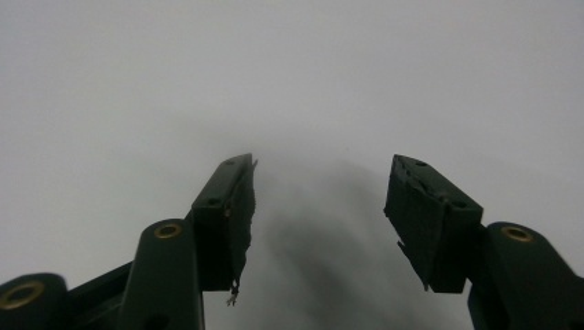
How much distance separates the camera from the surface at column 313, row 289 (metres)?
0.118
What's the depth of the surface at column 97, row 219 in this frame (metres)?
0.126
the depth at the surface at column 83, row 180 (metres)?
0.133
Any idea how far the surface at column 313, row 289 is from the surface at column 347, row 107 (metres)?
0.093
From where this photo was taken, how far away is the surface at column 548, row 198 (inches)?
5.5
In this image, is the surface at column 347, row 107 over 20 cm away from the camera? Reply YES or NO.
NO.
